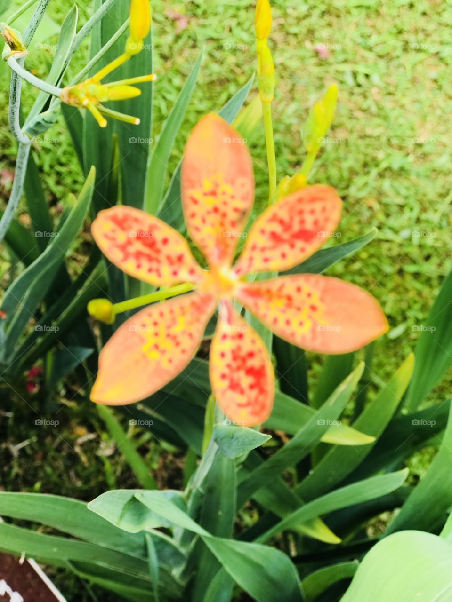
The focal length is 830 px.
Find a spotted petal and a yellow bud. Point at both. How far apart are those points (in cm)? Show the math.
Spotted petal: at (216, 188), depth: about 15.0 cm
Yellow bud: at (266, 74), depth: about 15.2 cm
Difference across the image: about 2.3 cm
Depth difference = 15.2 - 15.0 = 0.2 cm
Distance = sqrt(difference across the image^2 + depth difference^2) = sqrt(2.3^2 + 0.2^2) = 2.3 cm
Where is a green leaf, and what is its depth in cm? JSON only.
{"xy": [167, 143], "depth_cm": 22.0}
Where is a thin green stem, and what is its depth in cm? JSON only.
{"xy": [270, 152], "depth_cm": 14.6}
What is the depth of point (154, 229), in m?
0.15
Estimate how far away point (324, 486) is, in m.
0.22
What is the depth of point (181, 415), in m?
0.22
